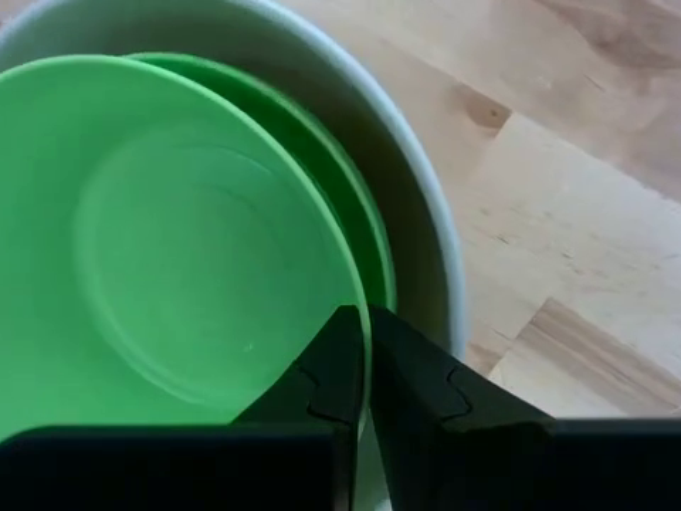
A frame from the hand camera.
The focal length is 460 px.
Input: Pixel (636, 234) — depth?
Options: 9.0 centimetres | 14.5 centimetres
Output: 14.5 centimetres
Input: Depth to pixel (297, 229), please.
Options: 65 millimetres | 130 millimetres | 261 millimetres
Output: 130 millimetres
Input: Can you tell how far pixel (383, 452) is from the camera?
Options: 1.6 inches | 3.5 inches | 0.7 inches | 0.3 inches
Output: 3.5 inches
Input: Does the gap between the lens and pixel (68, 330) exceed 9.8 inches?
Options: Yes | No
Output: No
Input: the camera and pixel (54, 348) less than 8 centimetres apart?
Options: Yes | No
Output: No
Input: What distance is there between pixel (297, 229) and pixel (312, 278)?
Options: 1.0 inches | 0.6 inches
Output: 0.6 inches
